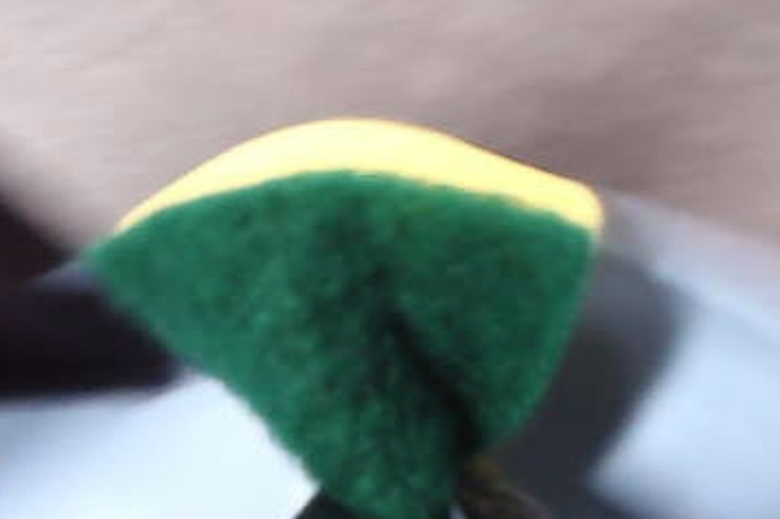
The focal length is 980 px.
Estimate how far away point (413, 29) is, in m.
0.406
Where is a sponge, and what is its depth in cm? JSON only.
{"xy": [358, 318], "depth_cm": 10.3}
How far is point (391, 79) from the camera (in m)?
0.396
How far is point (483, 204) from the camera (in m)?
0.106
